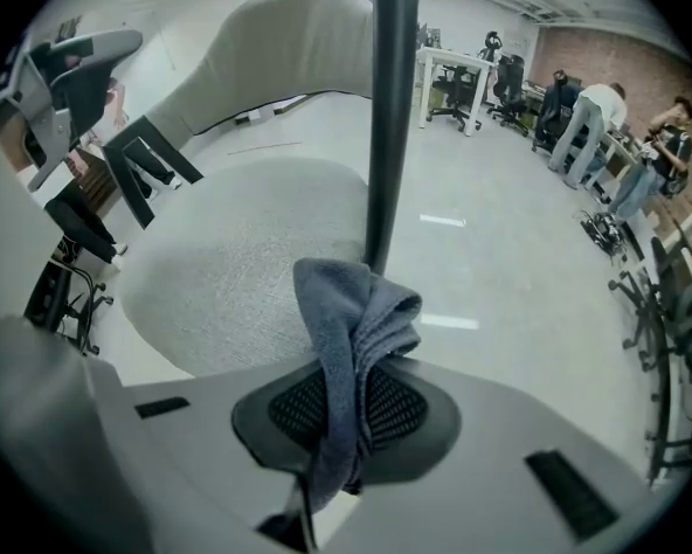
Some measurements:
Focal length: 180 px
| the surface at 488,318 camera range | 49.8 cm |
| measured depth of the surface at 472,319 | 50.5 cm |
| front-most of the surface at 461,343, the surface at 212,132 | the surface at 461,343 |
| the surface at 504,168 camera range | 93.8 cm |
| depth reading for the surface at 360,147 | 113.4 cm |
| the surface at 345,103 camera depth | 198.4 cm |
